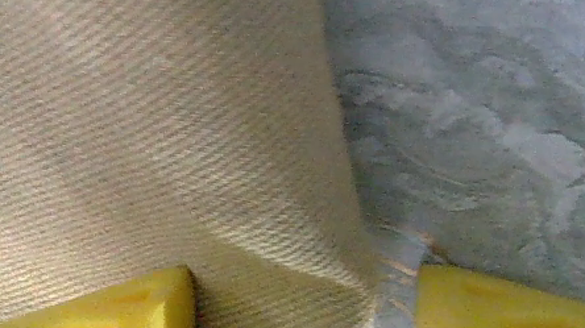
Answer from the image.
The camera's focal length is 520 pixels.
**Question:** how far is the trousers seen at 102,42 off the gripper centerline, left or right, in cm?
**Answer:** For the fingers to line up with the trousers seen at 102,42, the hand should shift 3.4cm to the left.

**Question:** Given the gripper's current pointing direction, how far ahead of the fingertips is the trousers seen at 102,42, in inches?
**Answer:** The approach depth from the fingertips to the trousers seen at 102,42 is about 0.4in.

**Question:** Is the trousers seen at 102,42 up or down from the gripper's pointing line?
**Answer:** In the gripper frame, the vertical direction toward the trousers seen at 102,42 is up.

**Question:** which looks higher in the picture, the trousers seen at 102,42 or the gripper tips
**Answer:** In the picture, the trousers seen at 102,42 appears higher than the gripper tips.

